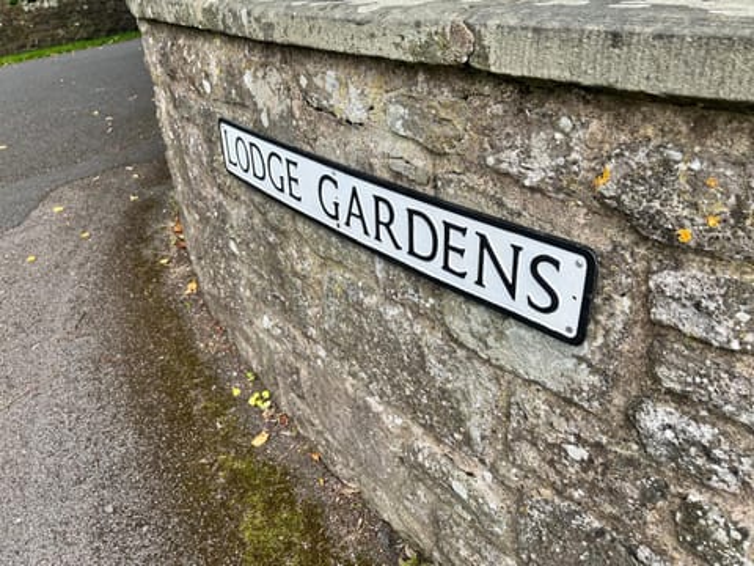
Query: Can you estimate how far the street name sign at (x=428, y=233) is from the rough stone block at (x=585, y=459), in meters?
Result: 0.495 m
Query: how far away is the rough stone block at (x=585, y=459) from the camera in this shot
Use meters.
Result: 1.618 m
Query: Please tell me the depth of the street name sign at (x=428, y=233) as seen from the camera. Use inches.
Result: 67.6 in
